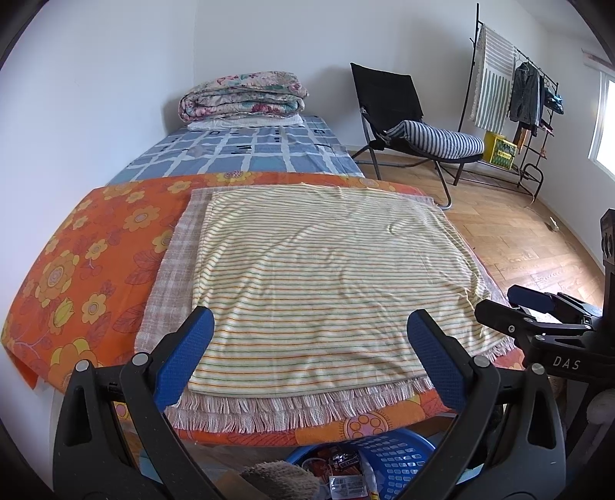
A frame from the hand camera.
Which of pixel (262, 222) and pixel (316, 333) is at the front, depth-wise?
Answer: pixel (316, 333)
camera to pixel (292, 360) distance pls
(in cm)
Answer: 25.9 cm
Range to pixel (191, 421) (cm)?
Answer: 18.6 cm
distance from camera to pixel (261, 438) (cm)?
Answer: 18.7 cm
Which is farther away in this picture, pixel (432, 327) or pixel (381, 262)?
Answer: pixel (381, 262)
Length of the straight line joining pixel (432, 327) and pixel (262, 222) (cm)?
Answer: 39.7 cm
